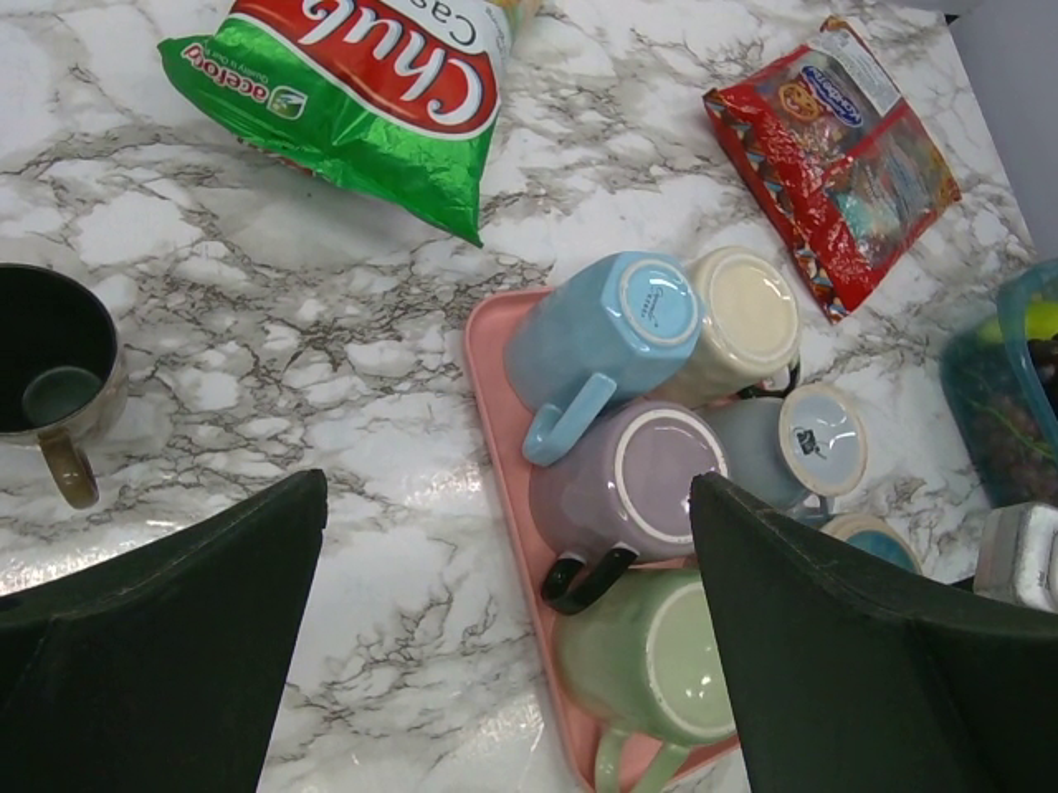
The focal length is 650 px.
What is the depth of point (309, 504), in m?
0.140
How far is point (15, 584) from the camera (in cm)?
28.7
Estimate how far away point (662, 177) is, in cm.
50.3
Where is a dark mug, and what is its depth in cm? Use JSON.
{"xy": [50, 362], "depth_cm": 30.1}
